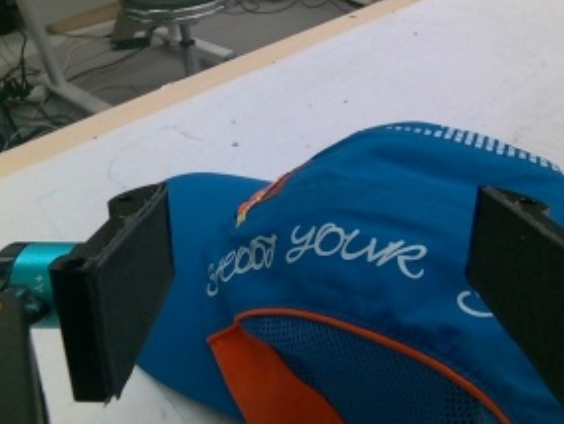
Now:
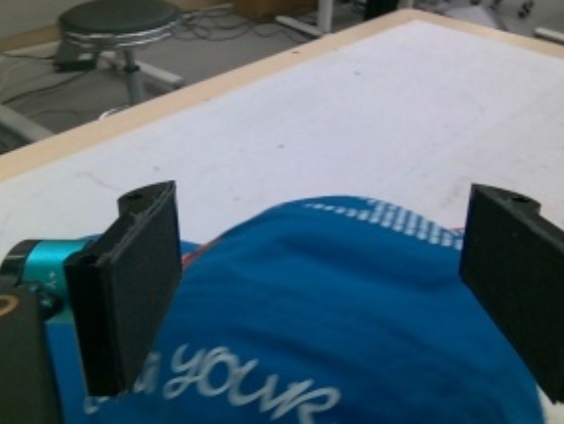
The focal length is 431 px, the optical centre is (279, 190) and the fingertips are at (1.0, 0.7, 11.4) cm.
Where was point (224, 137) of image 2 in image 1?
[292, 94]
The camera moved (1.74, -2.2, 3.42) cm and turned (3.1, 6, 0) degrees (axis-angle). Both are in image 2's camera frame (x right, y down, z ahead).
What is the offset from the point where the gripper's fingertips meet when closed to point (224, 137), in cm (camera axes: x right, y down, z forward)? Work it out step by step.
Same point in image 1: (292, 94)
Lens distortion: small
Without the rotation = (292, 94) rotated by (-3.1, -6, 0) degrees = (247, 118)
Disparity in x = 247 − 224 = 23 px
Pixels from centre = 247 − 279 = -32 px
Depth = (focal length × move right − pixels from centre × move ahead) / disparity = (431 × 1.74 − (-32) × 3.42) / 23 = (749.94 − (-109.44)) / 23 = 859.38 / 23 = 37.4 cm
Right of the camera = (x − centre x) × depth / focal length = (224 − 279) × 37.4 / 431 = -4.8 cm
Down from the camera = (y − centre y) × depth / focal length = (137 − 190) × 37.4 / 431 = -4.6 cm
Offset = (right, down, depth) − fingertips = (-4.8, -4.6, 37.4) − (1.0, 0.7, 11.4) = (-5.8, -5.3, 26.0) cm
If I closed now, would that point be between the fingertips? no
